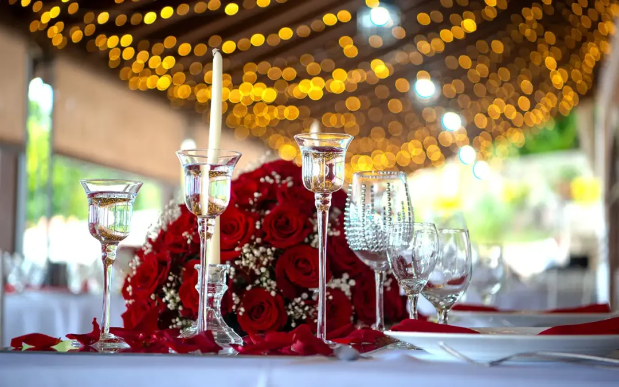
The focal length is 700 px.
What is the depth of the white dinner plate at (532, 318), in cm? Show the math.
Opposite edges: (449, 313), (613, 316)
True size ≈ 29.5 cm
Size in the image = sqrt((613 - 449)^2 + (316 - 313)^2) = 164 px
Depth = focal length * true size / size in the image = 700 * 29.5 / 164 = 125.9 cm
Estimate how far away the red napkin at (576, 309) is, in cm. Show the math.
Opposite edges: (451, 307), (610, 308)
True size ≈ 32.3 cm
Size in the image = sqrt((610 - 451)^2 + (308 - 307)^2) = 159 px
Depth = focal length * true size / size in the image = 700 * 32.3 / 159 = 142.2 cm
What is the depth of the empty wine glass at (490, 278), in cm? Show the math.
Opposite edges: (489, 244), (487, 305)
True size ≈ 16.7 cm
Size in the image = sqrt((489 - 487)^2 + (305 - 244)^2) = 61 px
Depth = focal length * true size / size in the image = 700 * 16.7 / 61 = 191.6 cm
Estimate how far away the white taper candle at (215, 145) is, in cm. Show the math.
Opposite edges: (216, 47), (213, 264)
True size ≈ 32.0 cm
Size in the image = sqrt((216 - 213)^2 + (264 - 47)^2) = 217 px
Depth = focal length * true size / size in the image = 700 * 32.0 / 217 = 103.2 cm
